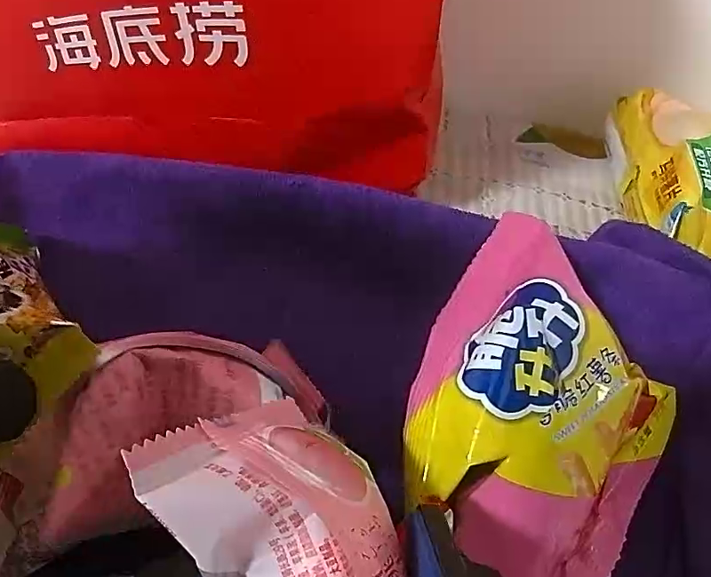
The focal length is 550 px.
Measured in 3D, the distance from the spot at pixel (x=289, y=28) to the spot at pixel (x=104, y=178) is 0.104 m.
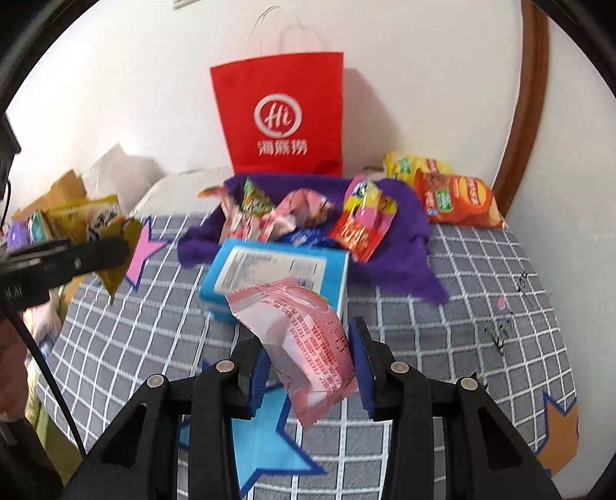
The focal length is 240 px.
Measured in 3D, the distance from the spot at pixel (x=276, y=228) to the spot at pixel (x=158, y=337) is 0.234 m.
